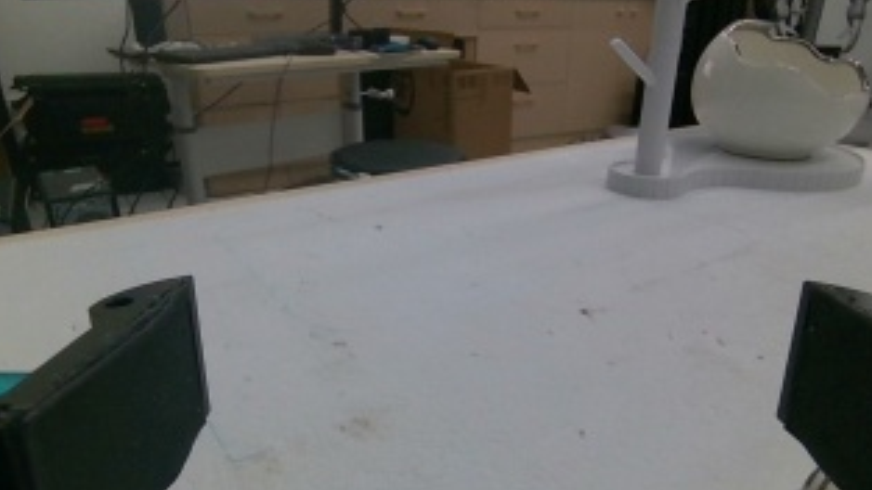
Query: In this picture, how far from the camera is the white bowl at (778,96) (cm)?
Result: Somewhere near 46.8 cm.
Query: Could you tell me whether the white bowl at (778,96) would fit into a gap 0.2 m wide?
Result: yep
